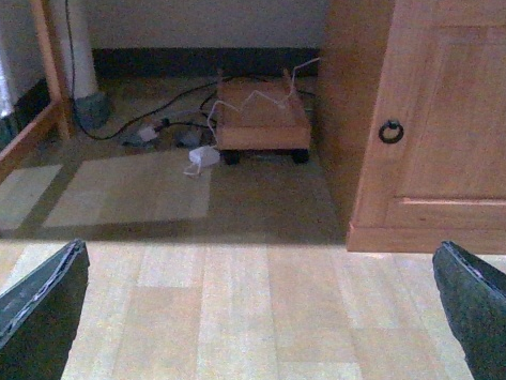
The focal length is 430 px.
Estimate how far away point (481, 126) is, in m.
0.739
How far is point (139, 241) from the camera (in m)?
0.916
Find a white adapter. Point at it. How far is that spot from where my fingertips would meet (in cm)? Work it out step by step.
Where the fingertips would meet: pixel (256, 257), depth ≈ 10.0 cm
White adapter: pixel (204, 156), depth ≈ 116.7 cm
Forward = object depth − fingertip depth = 116.7 − 10.0 = 106.7 cm
Right of the fingertips ≈ -5.7 cm
Down from the fingertips ≈ -3.5 cm
Straight-line distance = √(forward² + right² + down²) = √(106.7² + (-5.7)² + (-3.5)²) = 106.9 cm
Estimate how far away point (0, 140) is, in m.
1.196
